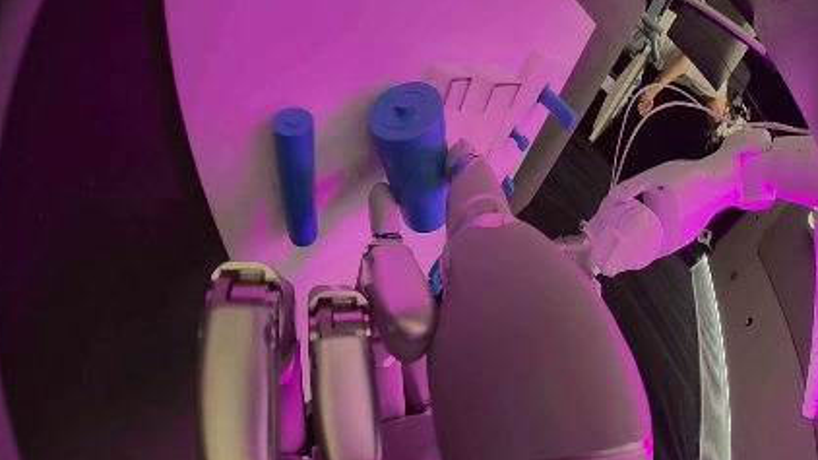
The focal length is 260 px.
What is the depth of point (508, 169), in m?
0.333
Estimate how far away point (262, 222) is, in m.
0.098
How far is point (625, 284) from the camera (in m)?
1.387
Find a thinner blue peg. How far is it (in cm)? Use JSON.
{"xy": [295, 173], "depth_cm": 8.3}
